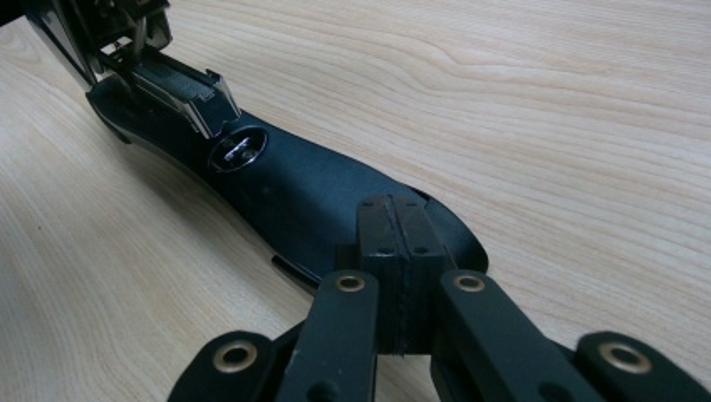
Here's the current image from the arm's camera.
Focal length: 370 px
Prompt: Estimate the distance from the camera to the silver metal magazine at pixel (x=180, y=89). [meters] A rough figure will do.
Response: 0.14

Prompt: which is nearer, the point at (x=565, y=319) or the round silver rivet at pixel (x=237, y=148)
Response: point at (x=565, y=319)

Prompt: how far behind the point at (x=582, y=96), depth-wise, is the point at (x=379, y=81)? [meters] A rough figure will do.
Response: 0.03

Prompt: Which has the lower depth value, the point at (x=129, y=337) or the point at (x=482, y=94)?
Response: point at (x=129, y=337)

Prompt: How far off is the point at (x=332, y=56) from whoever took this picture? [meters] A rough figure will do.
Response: 0.22

